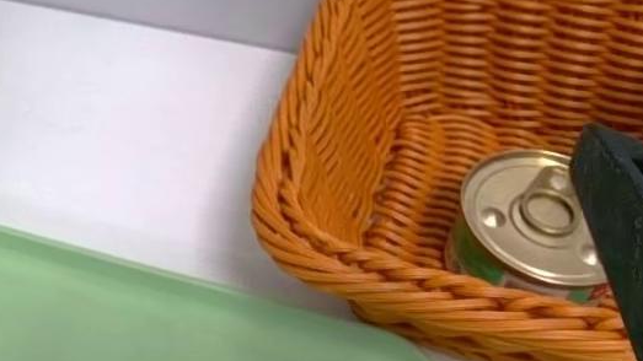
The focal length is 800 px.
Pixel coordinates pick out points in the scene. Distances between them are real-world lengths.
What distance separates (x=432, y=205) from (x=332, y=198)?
0.068 meters

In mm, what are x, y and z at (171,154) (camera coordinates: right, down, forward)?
(-74, -13, 387)

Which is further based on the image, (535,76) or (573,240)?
(535,76)

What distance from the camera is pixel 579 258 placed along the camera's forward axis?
0.304 metres

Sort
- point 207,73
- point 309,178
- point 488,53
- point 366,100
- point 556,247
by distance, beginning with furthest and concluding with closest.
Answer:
point 207,73
point 488,53
point 366,100
point 556,247
point 309,178

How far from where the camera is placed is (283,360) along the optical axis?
1.023ft

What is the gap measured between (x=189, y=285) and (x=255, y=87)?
13.7 cm

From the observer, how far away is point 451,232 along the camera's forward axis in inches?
12.86

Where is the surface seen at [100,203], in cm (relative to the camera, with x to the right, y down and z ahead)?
(-10.3, 1.1, 36.1)

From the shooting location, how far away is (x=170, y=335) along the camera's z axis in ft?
1.032

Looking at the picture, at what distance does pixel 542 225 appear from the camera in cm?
31.2

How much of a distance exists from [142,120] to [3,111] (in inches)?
2.94

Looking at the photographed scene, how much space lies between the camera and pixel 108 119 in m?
0.400

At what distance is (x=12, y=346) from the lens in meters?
0.305

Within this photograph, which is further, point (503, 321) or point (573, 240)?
point (573, 240)

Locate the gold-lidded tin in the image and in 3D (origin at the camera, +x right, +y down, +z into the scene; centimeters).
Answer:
(528, 222), at (7.5, 1.6, 31.2)

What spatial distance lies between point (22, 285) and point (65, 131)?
0.315ft

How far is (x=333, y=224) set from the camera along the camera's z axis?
310mm
